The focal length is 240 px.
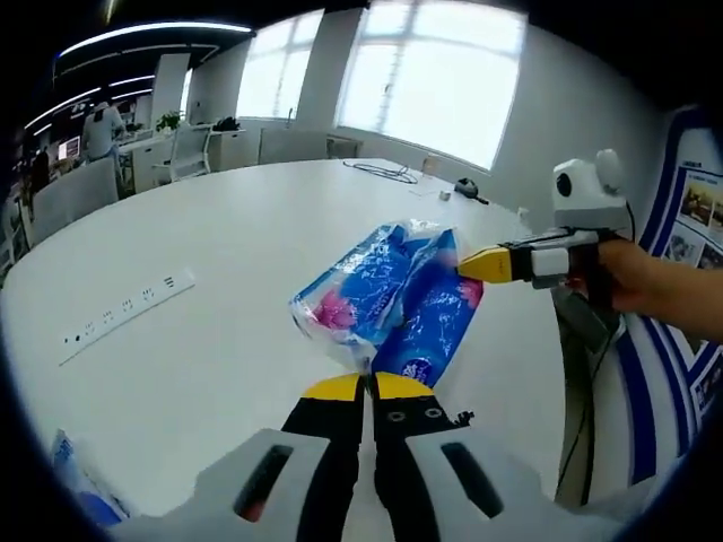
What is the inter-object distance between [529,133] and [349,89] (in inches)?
73.69

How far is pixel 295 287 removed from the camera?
0.335 metres

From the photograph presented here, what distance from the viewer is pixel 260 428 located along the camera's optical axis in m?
0.164

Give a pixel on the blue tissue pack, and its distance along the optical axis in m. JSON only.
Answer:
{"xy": [395, 299], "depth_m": 0.144}

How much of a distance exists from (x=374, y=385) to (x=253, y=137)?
3490 mm

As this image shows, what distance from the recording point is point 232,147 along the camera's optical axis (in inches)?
94.30

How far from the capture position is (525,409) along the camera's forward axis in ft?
0.733

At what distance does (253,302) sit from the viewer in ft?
0.953

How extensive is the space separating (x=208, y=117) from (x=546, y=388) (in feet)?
19.763

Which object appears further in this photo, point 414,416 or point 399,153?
point 399,153

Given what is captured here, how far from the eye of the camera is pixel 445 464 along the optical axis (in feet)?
0.144

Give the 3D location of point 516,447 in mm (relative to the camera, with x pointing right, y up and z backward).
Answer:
(173, -210, -176)

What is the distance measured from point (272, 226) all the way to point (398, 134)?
205.3cm

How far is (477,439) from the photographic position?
0.169 ft

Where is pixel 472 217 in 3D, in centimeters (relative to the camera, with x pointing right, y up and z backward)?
(42.6, 20.8, -89.2)

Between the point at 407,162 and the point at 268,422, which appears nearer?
the point at 268,422

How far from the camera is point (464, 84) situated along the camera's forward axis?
4.996ft

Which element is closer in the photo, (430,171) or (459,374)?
(459,374)
